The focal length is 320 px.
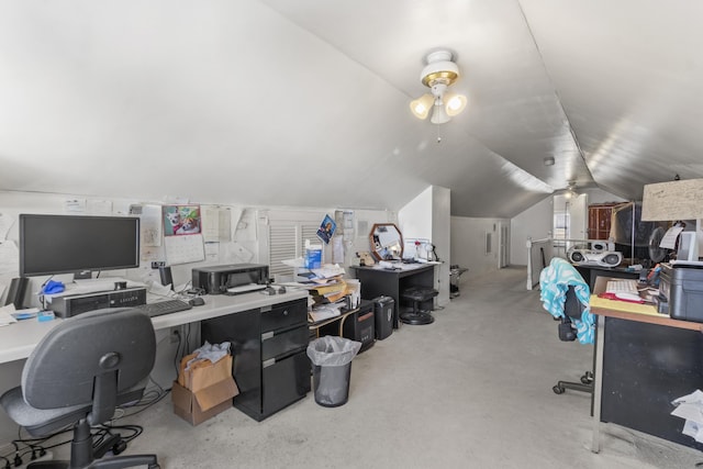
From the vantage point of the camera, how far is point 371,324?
139 inches

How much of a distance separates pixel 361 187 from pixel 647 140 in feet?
8.73

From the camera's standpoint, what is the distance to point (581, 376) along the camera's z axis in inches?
111

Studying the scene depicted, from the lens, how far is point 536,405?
7.84 feet

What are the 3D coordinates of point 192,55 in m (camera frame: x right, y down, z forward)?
(-0.88, -0.99, 1.79)

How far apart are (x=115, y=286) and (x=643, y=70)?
3.02m

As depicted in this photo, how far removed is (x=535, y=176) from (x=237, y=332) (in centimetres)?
706

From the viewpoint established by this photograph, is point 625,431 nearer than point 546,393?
Yes

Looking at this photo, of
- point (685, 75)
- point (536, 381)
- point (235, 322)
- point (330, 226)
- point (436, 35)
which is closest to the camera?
point (685, 75)

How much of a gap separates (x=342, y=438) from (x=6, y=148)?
2.51m

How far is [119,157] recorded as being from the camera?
210cm

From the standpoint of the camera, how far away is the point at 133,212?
7.88 feet

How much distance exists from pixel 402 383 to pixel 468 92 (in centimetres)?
253

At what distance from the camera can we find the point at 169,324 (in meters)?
1.72

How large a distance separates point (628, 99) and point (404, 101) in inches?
63.8

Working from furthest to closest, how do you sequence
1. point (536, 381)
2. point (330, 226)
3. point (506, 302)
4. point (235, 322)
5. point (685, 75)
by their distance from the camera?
point (506, 302) → point (330, 226) → point (536, 381) → point (235, 322) → point (685, 75)

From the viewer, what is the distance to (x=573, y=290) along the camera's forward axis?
7.57 feet

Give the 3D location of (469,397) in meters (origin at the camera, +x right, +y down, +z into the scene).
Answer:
(0.91, 1.26, 2.50)

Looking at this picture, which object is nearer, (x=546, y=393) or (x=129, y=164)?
(x=129, y=164)

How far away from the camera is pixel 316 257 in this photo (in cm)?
318

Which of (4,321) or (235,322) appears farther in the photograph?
(235,322)

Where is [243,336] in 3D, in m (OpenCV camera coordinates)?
(-0.76, 0.72, 2.27)

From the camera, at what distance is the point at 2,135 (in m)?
1.68
